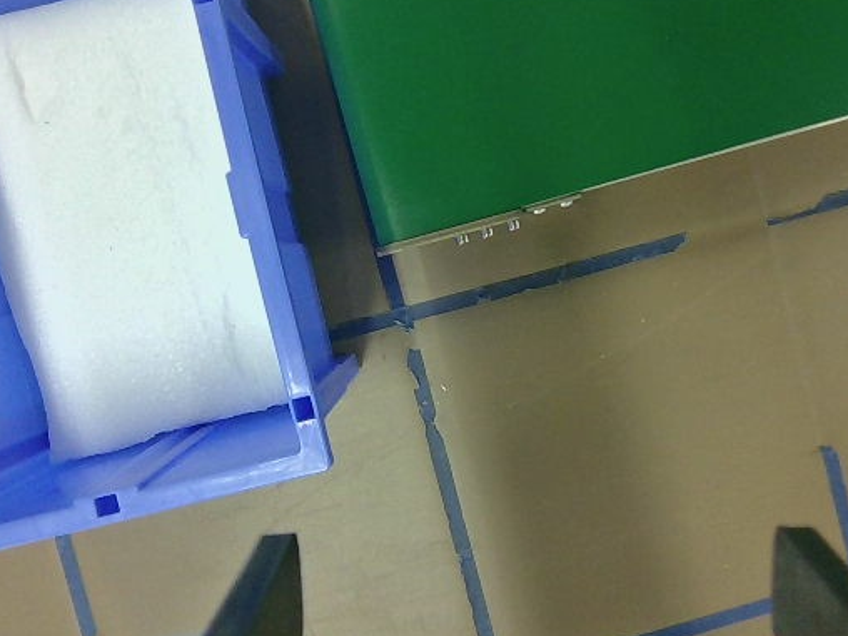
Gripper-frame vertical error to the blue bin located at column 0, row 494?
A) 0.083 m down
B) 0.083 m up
A
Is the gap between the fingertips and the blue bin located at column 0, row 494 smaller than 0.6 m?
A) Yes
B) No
A
